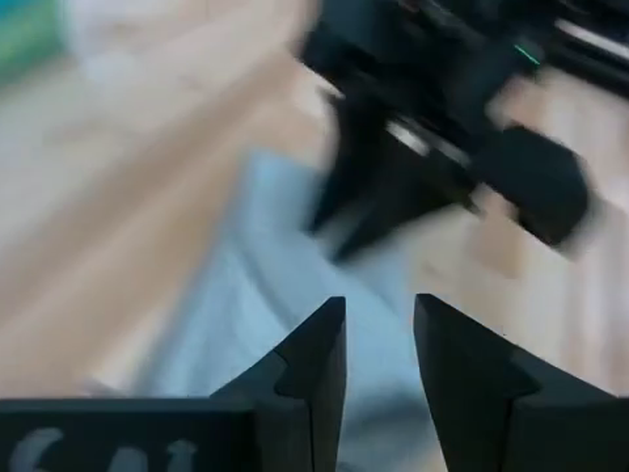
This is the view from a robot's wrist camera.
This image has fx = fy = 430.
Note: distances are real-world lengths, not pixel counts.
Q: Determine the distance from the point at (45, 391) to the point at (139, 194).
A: about 0.12 m
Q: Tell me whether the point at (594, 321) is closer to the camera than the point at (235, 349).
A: no
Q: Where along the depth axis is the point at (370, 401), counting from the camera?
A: about 0.20 m
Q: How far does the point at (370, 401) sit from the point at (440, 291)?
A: about 0.09 m
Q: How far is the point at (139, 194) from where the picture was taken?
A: about 0.26 m
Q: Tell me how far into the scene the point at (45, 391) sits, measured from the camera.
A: about 0.18 m
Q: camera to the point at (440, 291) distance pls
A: about 0.25 m
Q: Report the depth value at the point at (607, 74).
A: about 0.49 m
